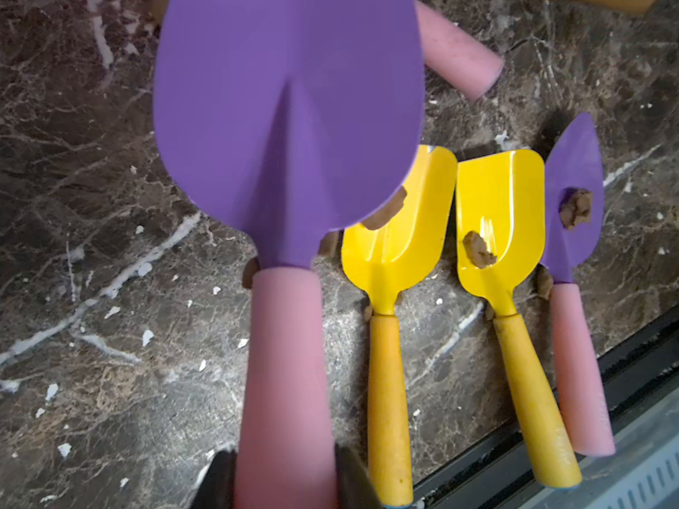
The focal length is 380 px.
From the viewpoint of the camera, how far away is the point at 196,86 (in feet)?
0.309

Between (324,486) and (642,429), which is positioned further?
(642,429)

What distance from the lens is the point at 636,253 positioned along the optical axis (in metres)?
0.343

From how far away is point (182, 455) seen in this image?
20.7 cm

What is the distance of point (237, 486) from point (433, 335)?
215 millimetres

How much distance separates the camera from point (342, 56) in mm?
97

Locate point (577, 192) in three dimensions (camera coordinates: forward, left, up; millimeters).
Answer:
(304, -165, 42)

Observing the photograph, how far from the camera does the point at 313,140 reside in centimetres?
9.8

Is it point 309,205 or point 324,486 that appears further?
point 309,205

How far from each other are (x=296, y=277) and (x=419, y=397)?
0.210 m

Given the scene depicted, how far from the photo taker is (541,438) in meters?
0.266

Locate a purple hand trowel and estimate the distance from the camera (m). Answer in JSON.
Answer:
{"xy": [290, 70], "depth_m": 0.096}

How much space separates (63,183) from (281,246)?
0.531ft

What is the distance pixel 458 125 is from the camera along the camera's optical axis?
276 mm

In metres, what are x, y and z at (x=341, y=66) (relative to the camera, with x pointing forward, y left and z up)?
(0.097, 0.000, 0.045)

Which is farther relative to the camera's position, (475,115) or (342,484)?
(475,115)

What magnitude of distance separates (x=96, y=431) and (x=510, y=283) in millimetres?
276

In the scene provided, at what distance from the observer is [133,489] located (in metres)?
0.197
